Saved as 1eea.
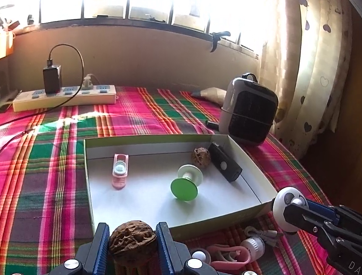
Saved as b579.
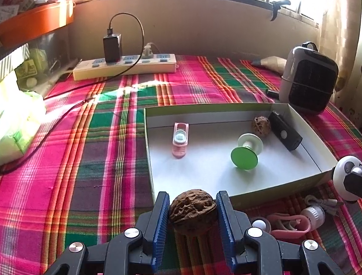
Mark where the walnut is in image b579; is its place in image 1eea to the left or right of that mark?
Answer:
Left.
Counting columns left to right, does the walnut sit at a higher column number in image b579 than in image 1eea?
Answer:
Yes.
